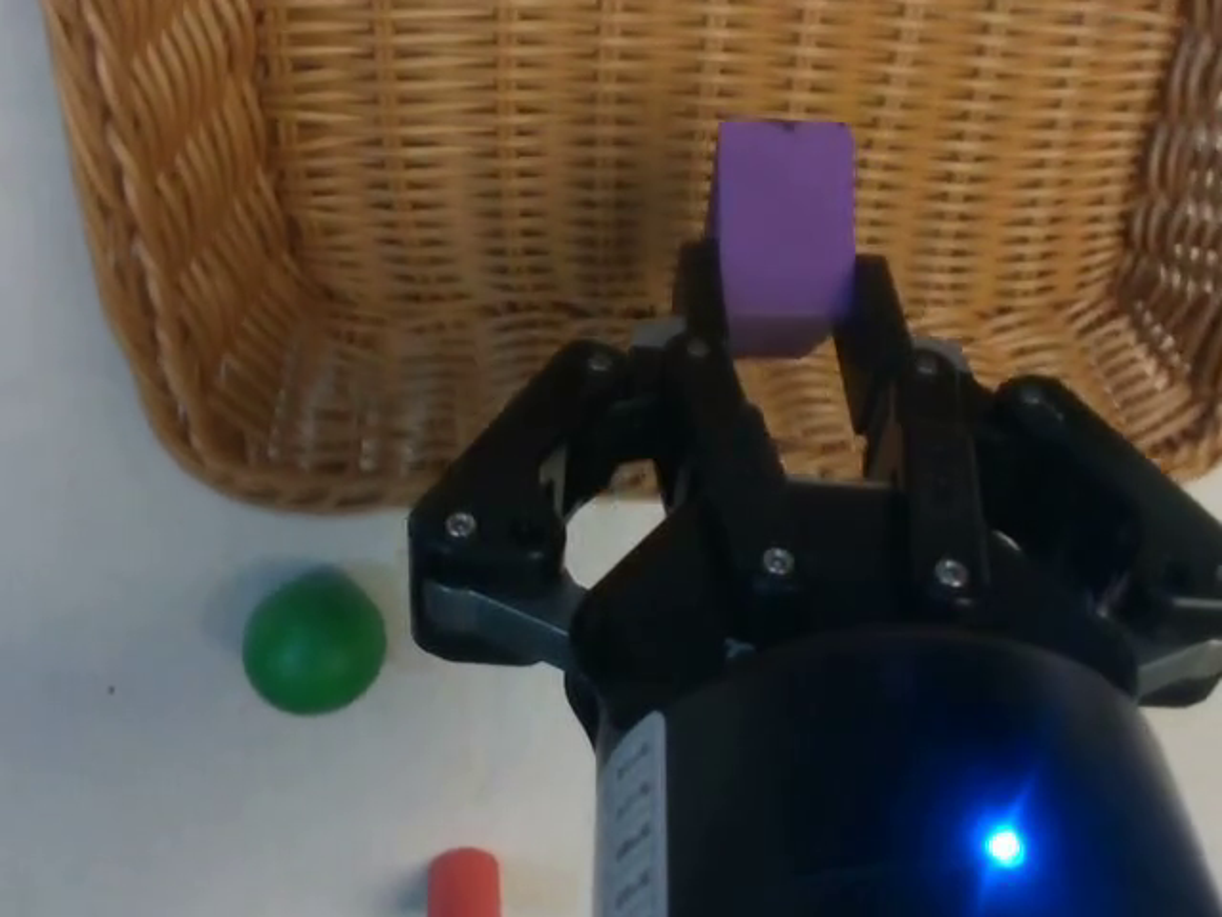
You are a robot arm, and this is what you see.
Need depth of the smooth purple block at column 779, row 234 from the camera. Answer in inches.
8.3
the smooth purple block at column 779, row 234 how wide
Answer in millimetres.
25
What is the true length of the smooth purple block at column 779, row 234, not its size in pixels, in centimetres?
4.3
